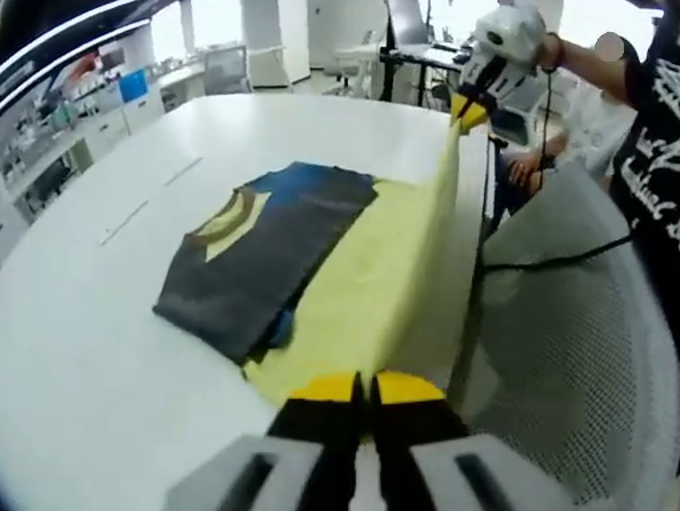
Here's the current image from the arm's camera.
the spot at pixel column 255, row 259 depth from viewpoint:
32.5 cm.
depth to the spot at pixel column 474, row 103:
28.5 cm.
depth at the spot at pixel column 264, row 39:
334.5 cm.
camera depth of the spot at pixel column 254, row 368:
23.9 cm.
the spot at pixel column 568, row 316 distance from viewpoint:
15.9 cm.
